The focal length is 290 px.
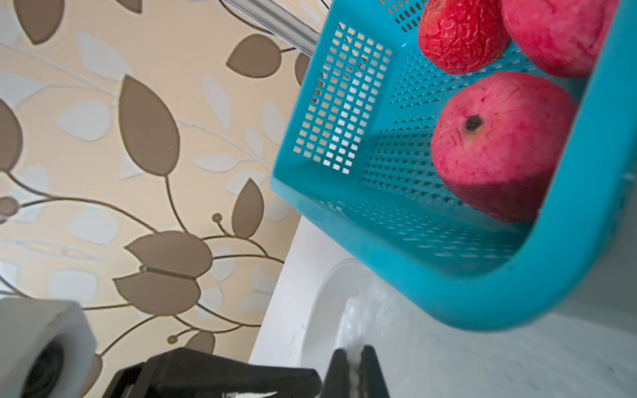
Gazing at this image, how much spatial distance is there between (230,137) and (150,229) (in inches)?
8.20

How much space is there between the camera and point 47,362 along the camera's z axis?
115mm

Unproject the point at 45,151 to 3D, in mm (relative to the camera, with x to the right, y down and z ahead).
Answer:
(-410, -67, 485)

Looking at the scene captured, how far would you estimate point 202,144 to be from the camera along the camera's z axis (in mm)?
552

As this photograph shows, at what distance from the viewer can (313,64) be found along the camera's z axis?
1.207ft

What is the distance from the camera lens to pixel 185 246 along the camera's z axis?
57.1 cm

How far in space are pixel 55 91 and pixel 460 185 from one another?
0.587m

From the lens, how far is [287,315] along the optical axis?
0.456m

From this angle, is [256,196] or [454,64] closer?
[454,64]

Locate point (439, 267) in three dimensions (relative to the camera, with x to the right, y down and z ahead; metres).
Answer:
(0.042, 0.022, 0.095)

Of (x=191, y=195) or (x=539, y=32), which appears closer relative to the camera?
(x=539, y=32)

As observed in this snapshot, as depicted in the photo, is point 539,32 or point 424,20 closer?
point 539,32

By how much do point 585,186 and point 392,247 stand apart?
0.067 meters

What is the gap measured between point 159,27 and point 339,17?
319 millimetres

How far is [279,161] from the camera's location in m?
0.372

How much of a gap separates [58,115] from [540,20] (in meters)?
0.610

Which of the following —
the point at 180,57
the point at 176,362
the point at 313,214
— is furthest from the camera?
the point at 180,57

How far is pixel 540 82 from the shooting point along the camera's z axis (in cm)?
12.2

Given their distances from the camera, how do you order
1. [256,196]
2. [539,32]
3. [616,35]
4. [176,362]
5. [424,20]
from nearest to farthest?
[616,35] < [539,32] < [176,362] < [424,20] < [256,196]

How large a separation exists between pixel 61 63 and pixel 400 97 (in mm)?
502

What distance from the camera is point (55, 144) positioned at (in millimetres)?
487

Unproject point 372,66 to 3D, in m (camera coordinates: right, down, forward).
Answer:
(0.074, -0.165, 0.380)

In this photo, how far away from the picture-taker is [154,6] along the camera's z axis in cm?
49.5
